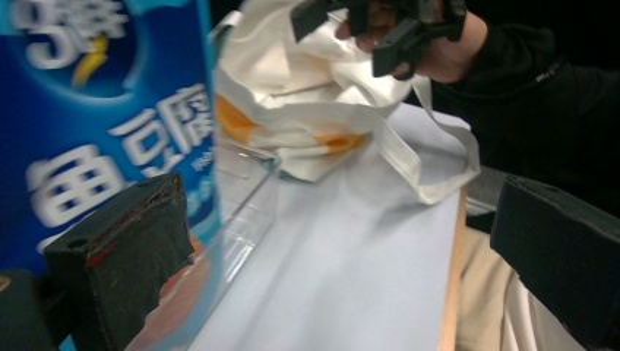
Along the camera's viewing axis, the point at (72, 205) is 5.5 in out.
In camera coordinates, the point at (535, 332) has a depth of 11.4 in.
The distance between the lens and the point at (201, 297) is 9.1 in.
Looking through the camera, the point at (436, 73) is about 12.3 in away.
